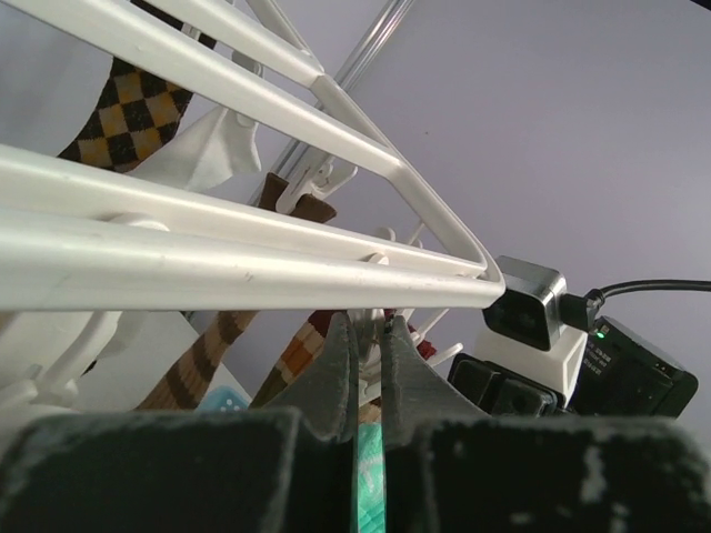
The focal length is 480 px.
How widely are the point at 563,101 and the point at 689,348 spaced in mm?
416

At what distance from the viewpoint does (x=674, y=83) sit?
0.680 meters

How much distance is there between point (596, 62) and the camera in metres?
0.728

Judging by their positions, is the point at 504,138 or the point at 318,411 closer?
the point at 318,411

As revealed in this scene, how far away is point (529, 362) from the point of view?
253 millimetres

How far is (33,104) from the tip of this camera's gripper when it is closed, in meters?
0.599

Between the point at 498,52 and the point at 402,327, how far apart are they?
0.798 metres

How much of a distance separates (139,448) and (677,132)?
83.3cm

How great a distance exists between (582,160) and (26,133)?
758mm

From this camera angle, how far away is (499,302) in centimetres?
25.1

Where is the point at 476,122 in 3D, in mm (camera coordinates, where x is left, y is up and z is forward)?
(-205, 244, 800)

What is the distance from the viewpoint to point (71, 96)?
585 millimetres

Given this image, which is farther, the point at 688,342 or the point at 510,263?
the point at 688,342

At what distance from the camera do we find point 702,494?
0.031 m

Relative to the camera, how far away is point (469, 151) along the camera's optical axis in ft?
2.627

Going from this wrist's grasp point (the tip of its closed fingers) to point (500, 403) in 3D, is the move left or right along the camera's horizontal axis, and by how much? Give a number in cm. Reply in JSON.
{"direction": "right", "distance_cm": 6.7}

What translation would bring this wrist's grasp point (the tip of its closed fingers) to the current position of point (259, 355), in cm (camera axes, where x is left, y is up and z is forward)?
(18.7, -15.1, 76.3)

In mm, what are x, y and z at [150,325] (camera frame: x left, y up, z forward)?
(366, -106, 870)

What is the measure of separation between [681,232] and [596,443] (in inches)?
30.72

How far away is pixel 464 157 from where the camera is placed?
2.637 ft

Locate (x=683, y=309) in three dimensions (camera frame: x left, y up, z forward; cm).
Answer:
(-47.1, -6.1, 65.7)

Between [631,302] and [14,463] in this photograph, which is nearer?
[14,463]

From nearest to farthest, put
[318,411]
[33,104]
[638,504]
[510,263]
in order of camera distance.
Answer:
[638,504]
[318,411]
[510,263]
[33,104]

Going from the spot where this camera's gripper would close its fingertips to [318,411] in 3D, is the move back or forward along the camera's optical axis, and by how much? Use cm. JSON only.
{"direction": "back", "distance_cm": 7.2}

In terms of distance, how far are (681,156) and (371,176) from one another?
0.480m

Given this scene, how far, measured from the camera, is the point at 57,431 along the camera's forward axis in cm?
3.6

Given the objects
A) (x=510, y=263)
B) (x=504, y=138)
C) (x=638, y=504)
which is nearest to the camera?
(x=638, y=504)
